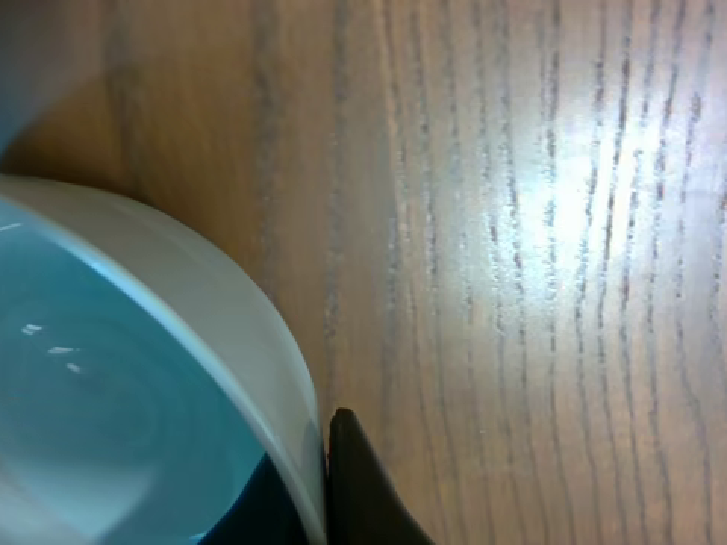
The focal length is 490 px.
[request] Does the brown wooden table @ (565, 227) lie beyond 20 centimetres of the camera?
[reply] nope
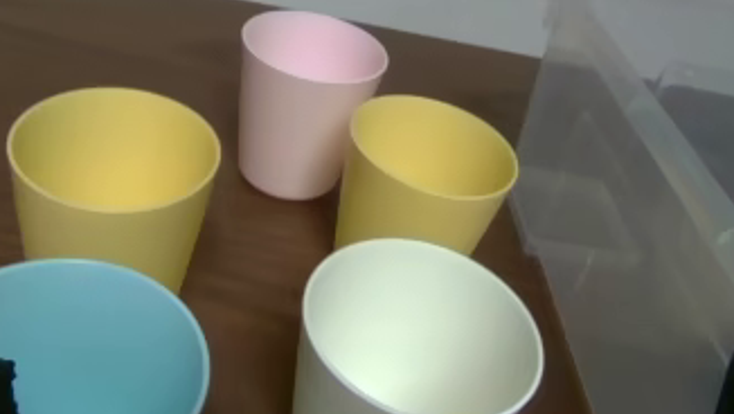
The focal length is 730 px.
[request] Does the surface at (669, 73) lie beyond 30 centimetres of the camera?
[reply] yep
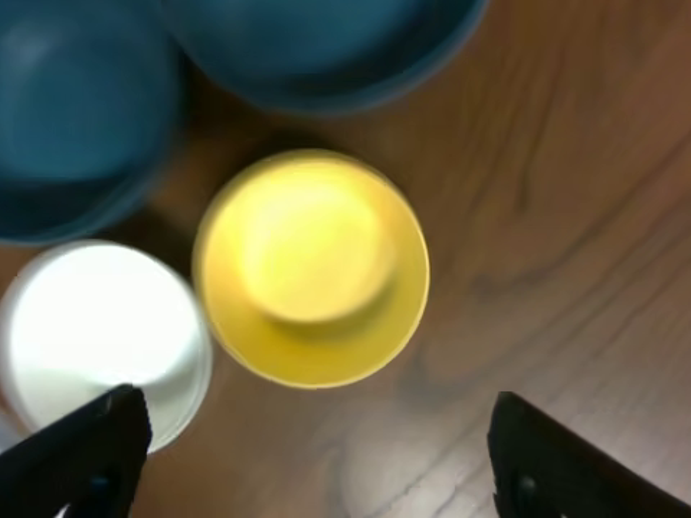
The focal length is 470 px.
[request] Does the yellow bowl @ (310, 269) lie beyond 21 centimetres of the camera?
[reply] yep
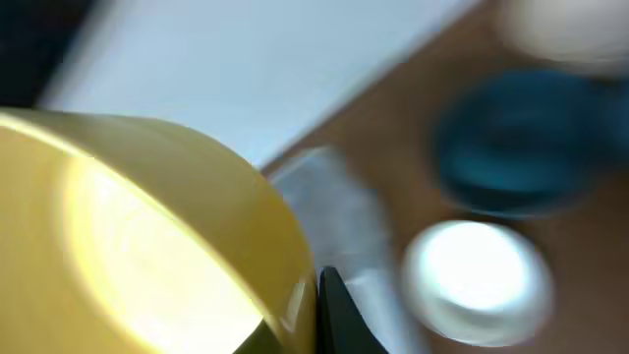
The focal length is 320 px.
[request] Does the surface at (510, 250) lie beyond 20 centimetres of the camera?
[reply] yep
